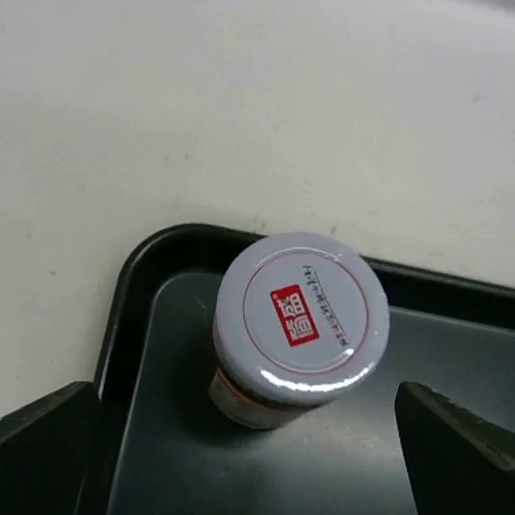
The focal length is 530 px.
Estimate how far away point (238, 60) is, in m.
0.32
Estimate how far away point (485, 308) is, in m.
0.29
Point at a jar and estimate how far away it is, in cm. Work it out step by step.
Location: (301, 313)
Opposite edges: (213, 326), (386, 337)
Size in the image = sqrt((386 - 213)^2 + (337 - 326)^2) = 173 px
Actual size ≈ 6.0 cm
Distance from the camera = focal length * actual size / size in the image = 530 * 6.0 / 173 = 18.4 cm
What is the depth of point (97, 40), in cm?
31.0
